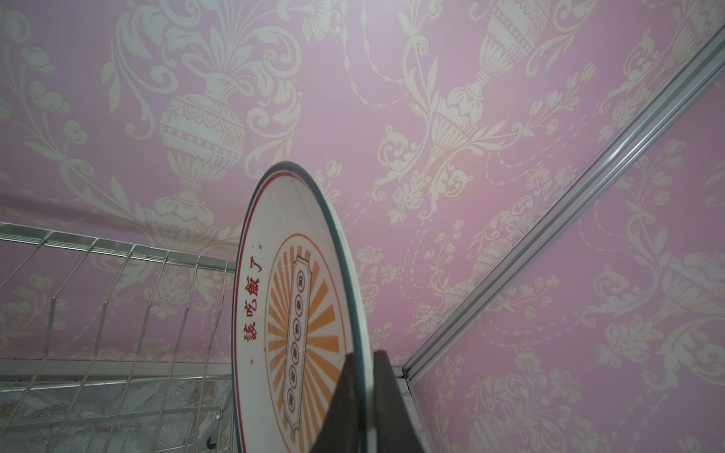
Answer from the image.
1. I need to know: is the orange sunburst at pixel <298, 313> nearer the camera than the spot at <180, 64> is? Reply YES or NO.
YES
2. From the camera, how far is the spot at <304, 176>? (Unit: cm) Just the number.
11.3
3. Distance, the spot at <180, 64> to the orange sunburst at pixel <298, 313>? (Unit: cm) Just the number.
25.6
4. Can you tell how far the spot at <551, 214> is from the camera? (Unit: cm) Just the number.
51.3
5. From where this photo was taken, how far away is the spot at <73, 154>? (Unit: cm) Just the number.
26.1
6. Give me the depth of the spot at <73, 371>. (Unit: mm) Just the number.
380
